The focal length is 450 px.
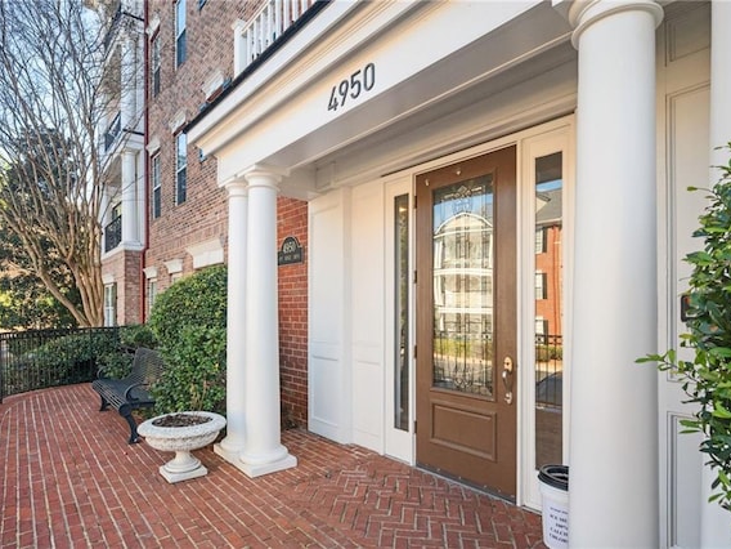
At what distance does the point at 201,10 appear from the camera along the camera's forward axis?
8.76m

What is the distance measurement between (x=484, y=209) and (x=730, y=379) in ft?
9.90

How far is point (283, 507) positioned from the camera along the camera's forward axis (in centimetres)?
371

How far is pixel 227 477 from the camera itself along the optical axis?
4347 mm

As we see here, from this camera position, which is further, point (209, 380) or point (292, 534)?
point (209, 380)

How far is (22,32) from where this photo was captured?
30.5 feet

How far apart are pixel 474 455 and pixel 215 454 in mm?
2829

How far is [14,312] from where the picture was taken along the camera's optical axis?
16.0 meters

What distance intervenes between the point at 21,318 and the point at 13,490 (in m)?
15.1

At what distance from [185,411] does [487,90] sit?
4534mm

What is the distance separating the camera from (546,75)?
10.9ft

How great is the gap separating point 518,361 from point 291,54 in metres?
3.00

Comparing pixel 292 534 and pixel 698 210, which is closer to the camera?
pixel 698 210

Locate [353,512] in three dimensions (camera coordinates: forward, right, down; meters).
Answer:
(3.61, -0.10, 1.89)

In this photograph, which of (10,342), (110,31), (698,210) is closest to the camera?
(698,210)

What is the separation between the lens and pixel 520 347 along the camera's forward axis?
3676 mm

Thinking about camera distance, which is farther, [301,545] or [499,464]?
[499,464]

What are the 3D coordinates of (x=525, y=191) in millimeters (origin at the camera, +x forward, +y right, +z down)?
(3703, 1285, -667)

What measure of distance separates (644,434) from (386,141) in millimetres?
3580

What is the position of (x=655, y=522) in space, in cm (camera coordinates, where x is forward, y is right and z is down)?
(183, 114, 97)

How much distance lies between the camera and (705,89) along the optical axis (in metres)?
2.62

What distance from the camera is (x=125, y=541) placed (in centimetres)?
318

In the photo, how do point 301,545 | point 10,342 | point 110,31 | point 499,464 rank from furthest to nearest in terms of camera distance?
point 110,31 > point 10,342 > point 499,464 > point 301,545
